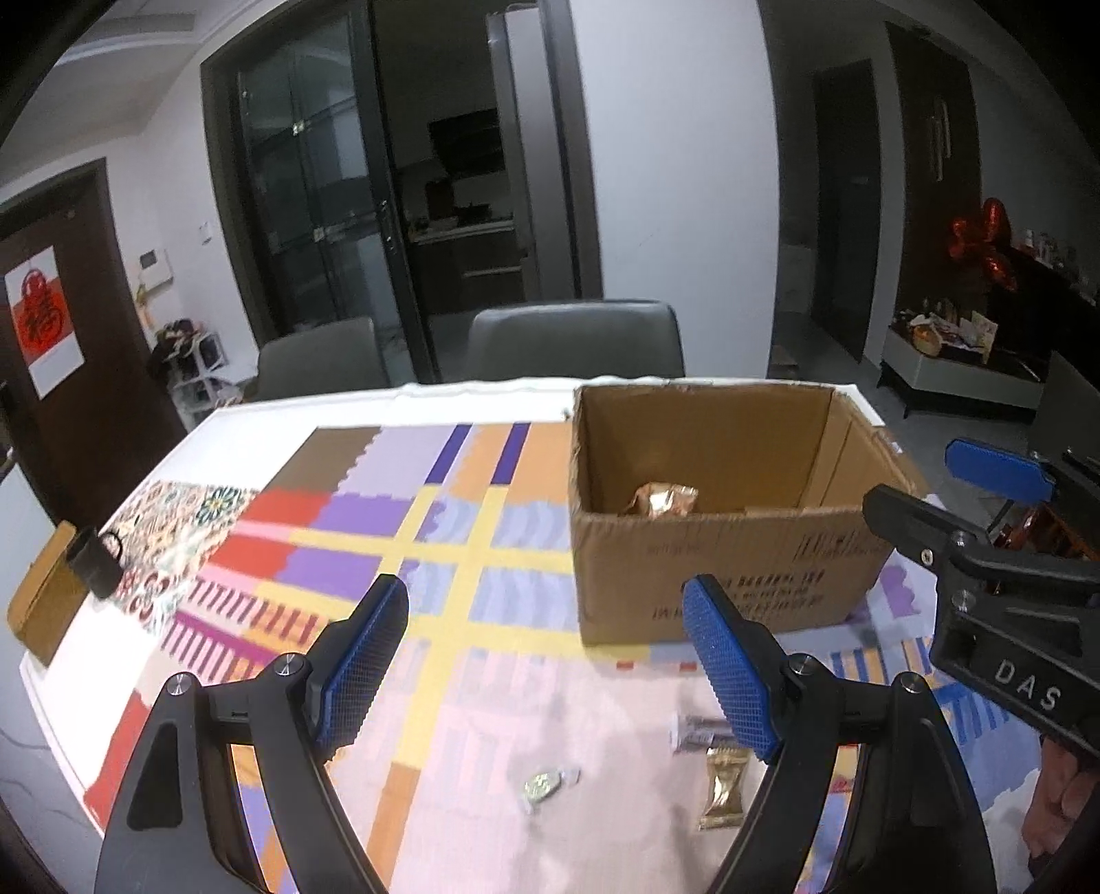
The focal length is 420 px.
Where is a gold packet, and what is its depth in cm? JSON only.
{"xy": [658, 498], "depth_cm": 35.0}
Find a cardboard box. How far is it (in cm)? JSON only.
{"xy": [781, 463], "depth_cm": 35.0}
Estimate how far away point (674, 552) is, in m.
0.23
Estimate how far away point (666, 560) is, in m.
0.23
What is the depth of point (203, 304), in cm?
146.5
